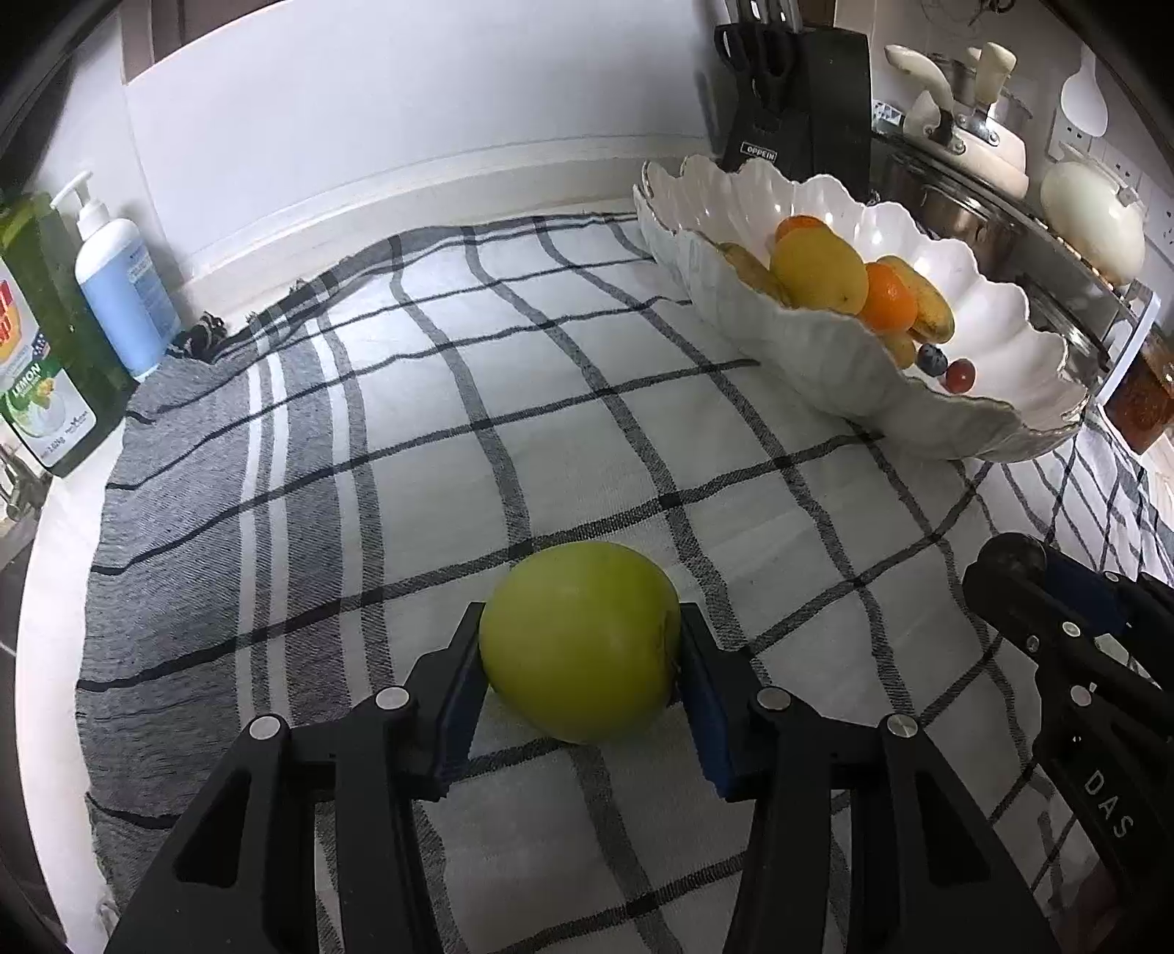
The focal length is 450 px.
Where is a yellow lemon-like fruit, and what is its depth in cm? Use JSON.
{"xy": [817, 266], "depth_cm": 18.4}
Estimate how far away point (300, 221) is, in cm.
25.4
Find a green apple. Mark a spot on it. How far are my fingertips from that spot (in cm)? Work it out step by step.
Where the fingertips would meet: at (581, 616), depth ≈ 13.1 cm
Green apple: at (580, 630), depth ≈ 8.5 cm
Forward = object depth - fingertip depth = 8.5 - 13.1 = -4.6 cm
Right of the fingertips ≈ 0.0 cm
Down from the fingertips ≈ -0.9 cm
Distance = √(forward² + right² + down²) = √((-4.6)² + 0.0² + (-0.9)²) = 4.7 cm
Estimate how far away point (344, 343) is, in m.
0.221
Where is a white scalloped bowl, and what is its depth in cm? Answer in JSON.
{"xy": [743, 203], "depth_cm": 25.6}
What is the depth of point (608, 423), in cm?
18.1
